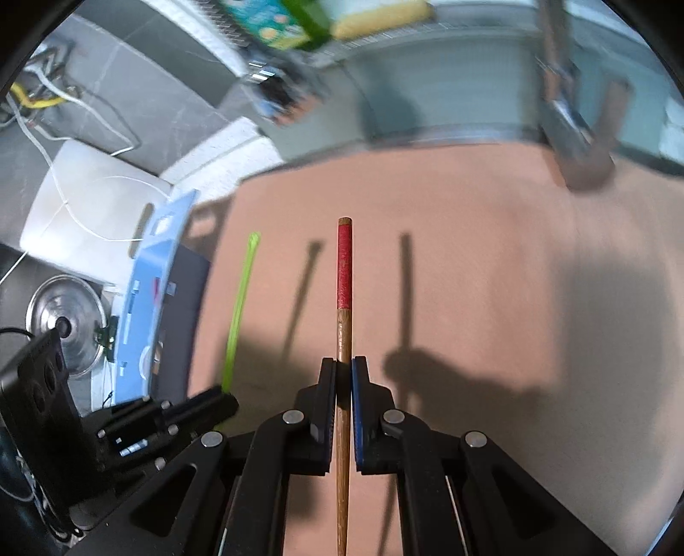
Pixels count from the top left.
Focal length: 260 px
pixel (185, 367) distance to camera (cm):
26.3
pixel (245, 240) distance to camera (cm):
25.8
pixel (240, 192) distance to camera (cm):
29.8
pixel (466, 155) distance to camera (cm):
16.2
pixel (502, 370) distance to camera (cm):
12.3
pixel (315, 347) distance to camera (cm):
18.2
